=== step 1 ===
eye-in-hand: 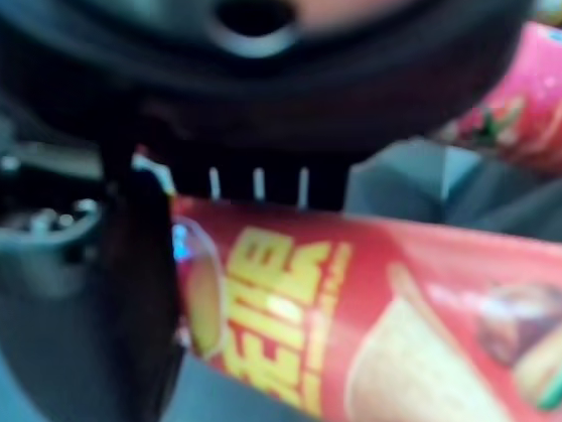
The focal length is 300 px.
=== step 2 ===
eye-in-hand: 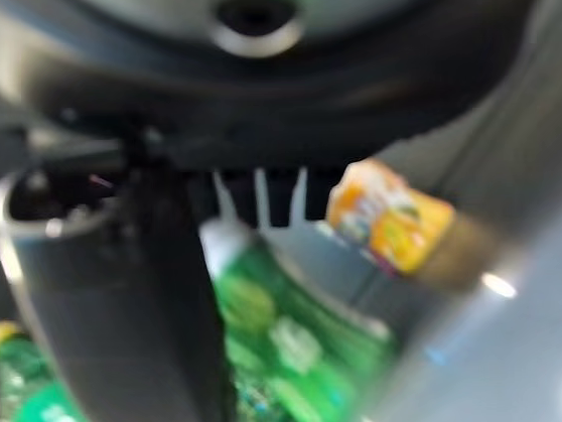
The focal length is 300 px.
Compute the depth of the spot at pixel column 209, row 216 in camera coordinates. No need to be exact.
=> The spot at pixel column 209, row 216 sits about 0.11 m away.
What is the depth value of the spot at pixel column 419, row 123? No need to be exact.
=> It's 0.06 m away.
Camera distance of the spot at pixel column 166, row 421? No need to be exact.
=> The spot at pixel column 166, row 421 sits about 0.07 m away.
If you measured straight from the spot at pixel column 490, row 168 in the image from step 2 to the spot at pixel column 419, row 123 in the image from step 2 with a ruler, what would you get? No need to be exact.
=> approx 0.15 m
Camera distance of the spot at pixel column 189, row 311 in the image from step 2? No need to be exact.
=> About 0.07 m.
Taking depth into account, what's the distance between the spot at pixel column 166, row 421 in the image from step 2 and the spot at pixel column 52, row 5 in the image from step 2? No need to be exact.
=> About 0.08 m, straight-line.
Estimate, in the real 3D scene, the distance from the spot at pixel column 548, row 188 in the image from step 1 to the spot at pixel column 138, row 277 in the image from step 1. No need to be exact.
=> About 0.18 m apart.
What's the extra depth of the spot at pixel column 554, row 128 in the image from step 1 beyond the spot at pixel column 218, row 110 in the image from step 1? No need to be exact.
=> The spot at pixel column 554, row 128 in the image from step 1 is farther by 0.07 m.
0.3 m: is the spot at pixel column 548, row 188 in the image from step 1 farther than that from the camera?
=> Nope.
